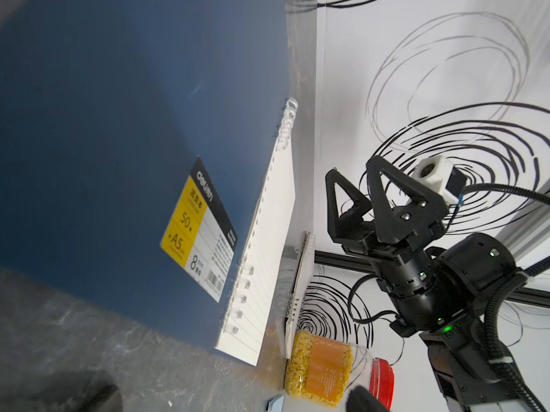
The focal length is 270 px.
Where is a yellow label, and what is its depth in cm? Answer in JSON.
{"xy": [180, 234], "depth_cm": 11.7}
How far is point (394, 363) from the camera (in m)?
0.697
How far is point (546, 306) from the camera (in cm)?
68.3
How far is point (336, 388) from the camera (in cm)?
53.7
